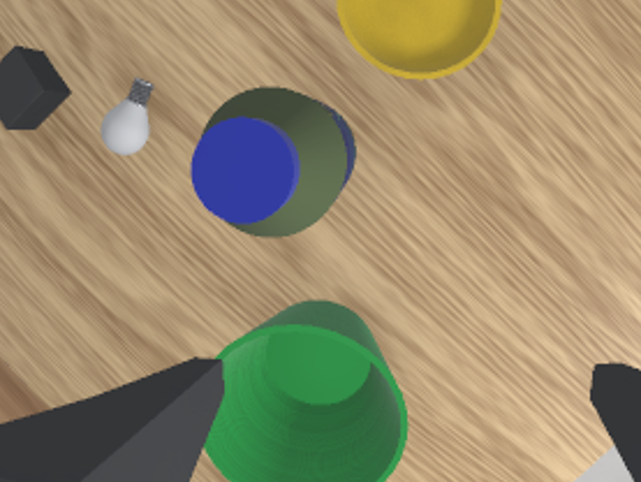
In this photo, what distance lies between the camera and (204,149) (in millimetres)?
170

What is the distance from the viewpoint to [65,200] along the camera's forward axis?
32.6 centimetres

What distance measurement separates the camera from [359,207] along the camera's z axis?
0.310 meters

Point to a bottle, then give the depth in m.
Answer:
(264, 163), 0.169 m

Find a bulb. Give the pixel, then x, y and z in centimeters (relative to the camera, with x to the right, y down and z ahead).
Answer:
(128, 121), at (-9.7, -5.8, 29.1)

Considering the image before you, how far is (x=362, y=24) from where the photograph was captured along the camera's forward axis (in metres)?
0.284

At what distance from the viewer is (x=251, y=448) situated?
27.6 cm

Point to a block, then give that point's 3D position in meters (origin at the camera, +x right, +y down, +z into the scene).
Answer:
(24, 89), at (-0.155, -0.075, 0.285)

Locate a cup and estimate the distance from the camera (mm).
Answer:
(308, 411), 322 mm

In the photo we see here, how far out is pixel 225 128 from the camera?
0.168 meters
